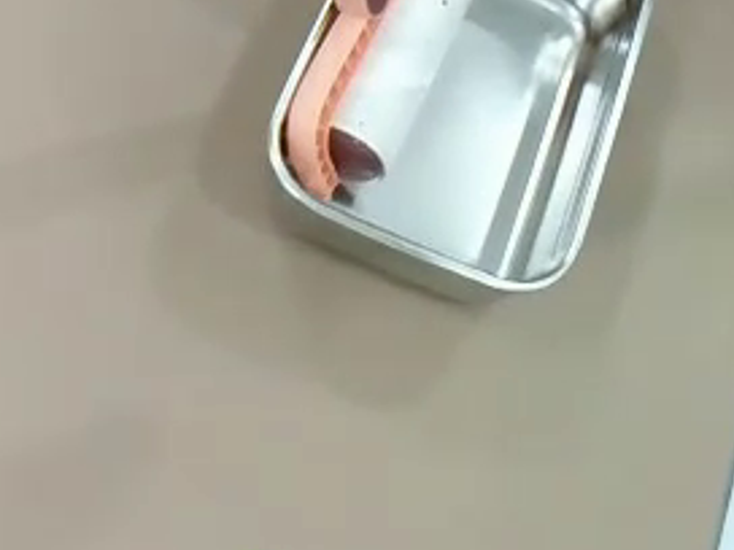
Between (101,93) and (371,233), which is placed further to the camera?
(101,93)

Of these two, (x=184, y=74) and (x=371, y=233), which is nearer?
(x=371, y=233)

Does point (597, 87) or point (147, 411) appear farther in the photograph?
point (597, 87)

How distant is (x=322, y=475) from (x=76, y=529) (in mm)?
98

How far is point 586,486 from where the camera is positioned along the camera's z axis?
402 mm

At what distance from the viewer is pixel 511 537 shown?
15.30 inches

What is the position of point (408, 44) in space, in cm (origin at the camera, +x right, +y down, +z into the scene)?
(1.5, -9.2, 38.7)

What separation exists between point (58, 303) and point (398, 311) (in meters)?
0.138

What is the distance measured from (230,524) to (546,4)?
11.10 inches

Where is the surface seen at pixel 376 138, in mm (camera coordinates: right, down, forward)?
(3, -52, 374)

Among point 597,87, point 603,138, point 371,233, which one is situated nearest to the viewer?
point 371,233

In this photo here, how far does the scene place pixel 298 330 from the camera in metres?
0.393

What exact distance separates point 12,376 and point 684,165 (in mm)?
319

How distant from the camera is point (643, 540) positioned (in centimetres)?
40.1

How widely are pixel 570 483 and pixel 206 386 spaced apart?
0.512ft

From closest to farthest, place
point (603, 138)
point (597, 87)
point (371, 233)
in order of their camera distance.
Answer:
point (371, 233) → point (603, 138) → point (597, 87)

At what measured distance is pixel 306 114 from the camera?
358 millimetres

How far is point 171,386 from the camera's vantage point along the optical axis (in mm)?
376

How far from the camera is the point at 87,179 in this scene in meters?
0.390

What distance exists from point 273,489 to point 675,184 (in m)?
0.237

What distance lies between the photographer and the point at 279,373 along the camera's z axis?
38.7cm

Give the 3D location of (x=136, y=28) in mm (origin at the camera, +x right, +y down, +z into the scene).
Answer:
(-103, -106, 412)

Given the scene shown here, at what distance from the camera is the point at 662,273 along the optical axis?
0.438m
